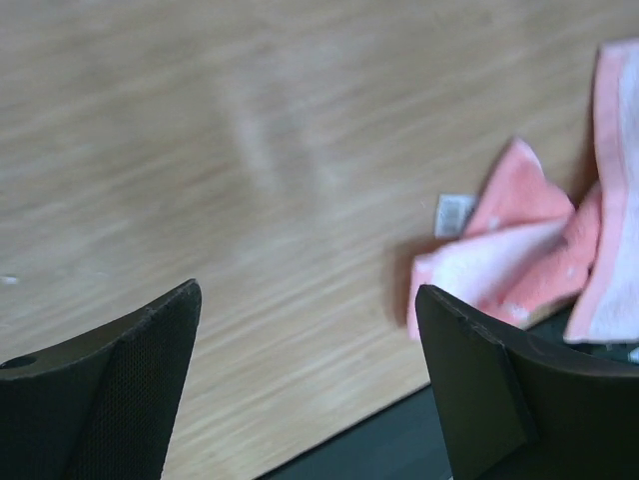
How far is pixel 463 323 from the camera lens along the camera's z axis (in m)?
0.104

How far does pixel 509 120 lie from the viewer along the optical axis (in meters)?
0.273

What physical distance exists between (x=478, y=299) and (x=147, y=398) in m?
0.267

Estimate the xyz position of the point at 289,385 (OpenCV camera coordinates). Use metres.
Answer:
(-0.023, 0.103, 0.283)

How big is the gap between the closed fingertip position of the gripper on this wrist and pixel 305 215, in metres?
0.106

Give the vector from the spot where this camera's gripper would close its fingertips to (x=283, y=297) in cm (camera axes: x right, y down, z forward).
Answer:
(-2.2, 1.8, 11.2)

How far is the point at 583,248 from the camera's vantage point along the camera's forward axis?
0.932 ft

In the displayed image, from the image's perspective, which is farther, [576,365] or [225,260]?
[225,260]

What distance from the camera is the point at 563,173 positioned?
30.1 cm

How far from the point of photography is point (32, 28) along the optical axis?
0.602ft

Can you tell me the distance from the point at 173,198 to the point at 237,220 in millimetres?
38

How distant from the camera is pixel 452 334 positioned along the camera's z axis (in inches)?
4.40

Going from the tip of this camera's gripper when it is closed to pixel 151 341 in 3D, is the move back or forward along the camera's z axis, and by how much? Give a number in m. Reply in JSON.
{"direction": "back", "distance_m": 0.047}

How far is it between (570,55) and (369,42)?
0.501 feet

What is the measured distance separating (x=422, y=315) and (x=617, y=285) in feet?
0.816

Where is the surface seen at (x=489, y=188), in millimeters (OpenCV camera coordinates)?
(123, -39, 284)

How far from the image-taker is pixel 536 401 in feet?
0.233

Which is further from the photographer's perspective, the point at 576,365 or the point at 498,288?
the point at 498,288

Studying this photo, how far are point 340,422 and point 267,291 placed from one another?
0.429 feet

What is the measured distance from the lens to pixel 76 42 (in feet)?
0.623

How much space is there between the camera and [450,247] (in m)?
0.287

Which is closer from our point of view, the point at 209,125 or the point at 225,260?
the point at 209,125

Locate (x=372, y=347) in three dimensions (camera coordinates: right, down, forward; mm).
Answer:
(39, 79, 295)

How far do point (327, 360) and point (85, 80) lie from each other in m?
0.228

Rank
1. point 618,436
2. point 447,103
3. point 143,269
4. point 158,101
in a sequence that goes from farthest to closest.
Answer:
point 447,103 > point 143,269 > point 158,101 > point 618,436

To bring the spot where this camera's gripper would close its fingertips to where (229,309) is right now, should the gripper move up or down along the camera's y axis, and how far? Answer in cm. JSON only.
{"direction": "down", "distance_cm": 2.5}

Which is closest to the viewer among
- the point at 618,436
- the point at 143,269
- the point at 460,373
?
the point at 618,436
